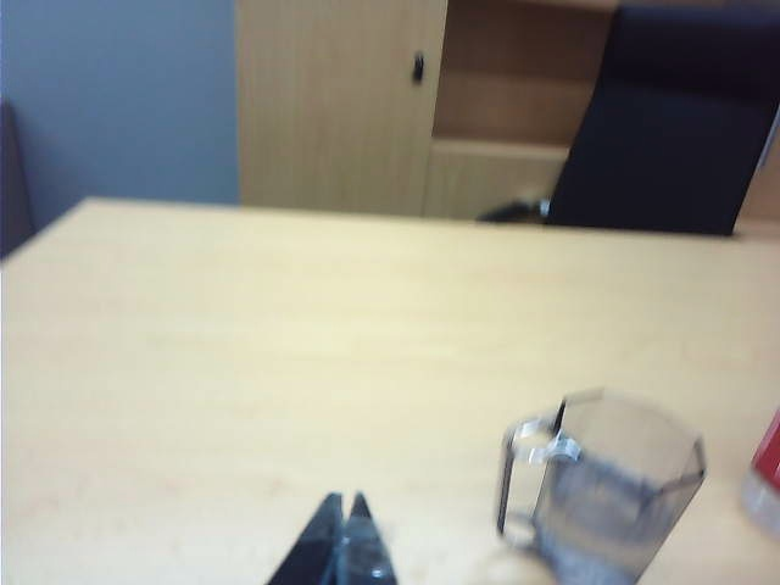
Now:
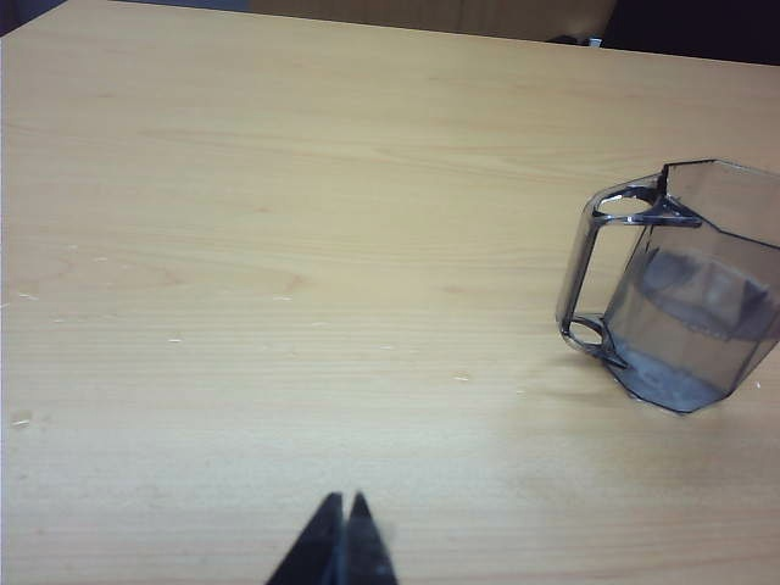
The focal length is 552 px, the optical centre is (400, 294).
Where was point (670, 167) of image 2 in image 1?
[566, 404]
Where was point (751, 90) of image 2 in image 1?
[670, 267]
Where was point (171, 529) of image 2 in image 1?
out of view
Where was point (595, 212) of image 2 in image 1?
[510, 445]
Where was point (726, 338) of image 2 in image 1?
[620, 538]
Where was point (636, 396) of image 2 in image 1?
[564, 584]
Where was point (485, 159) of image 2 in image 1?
[442, 349]
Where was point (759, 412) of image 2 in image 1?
out of view
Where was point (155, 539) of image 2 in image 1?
out of view
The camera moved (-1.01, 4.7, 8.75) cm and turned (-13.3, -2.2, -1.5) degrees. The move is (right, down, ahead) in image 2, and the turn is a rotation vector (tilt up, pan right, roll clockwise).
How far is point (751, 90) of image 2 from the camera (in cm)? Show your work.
Match in image 1: (670, 267)
Lens distortion: small
Without the rotation = (670, 267) rotated by (13.3, 2.2, 1.5) degrees = (710, 141)
Parallax in y = 141 - 90 = 51 px
Pixels from centre = 141 - 294 = -153 px
Depth = (focal length * move down - pixels from centre * move ahead) / parallax = (552 * 4.7 - (-153) * 8.75) / 51 = (2594.4 - (-1338.75)) / 51 = 3933.15 / 51 = 77.1 cm
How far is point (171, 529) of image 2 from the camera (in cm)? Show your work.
Match in image 1: out of view, so can't triangulate
Depth: about 20.9 cm
